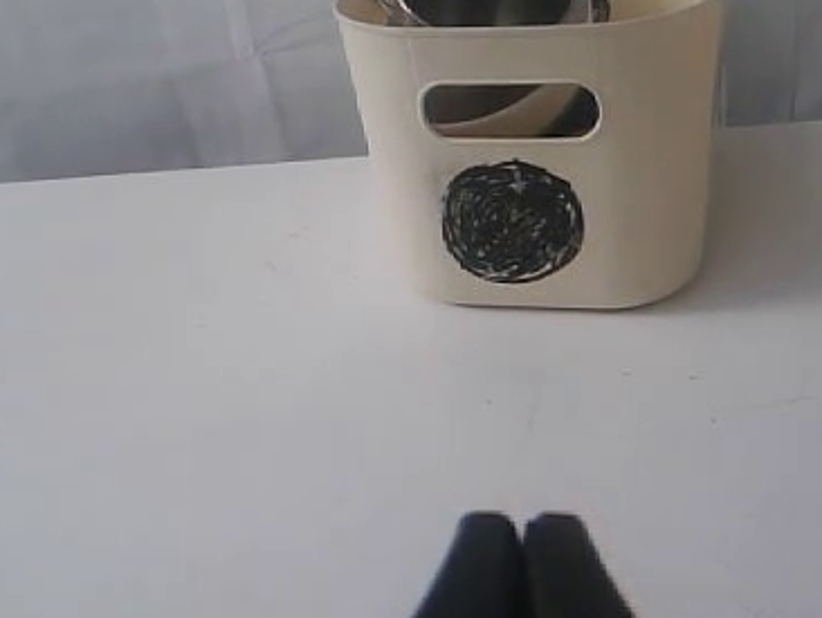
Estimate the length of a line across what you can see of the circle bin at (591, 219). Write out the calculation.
Actual span ≈ 15.6 cm
Edge pixels: (358, 104), (710, 104)
Span in the image = 710 − 358 = 352 px
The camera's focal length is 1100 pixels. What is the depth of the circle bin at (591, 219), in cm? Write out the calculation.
Depth = focal length × actual span ÷ span in the image = 1100 × 15.6 ÷ 352 = 48.8 cm
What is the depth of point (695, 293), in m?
0.535
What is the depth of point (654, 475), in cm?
41.8
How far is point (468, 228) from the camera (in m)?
0.507
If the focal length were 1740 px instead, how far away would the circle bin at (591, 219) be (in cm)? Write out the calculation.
Depth = focal length × actual span ÷ span in the image = 1740 × 15.6 ÷ 352 = 77.1 cm
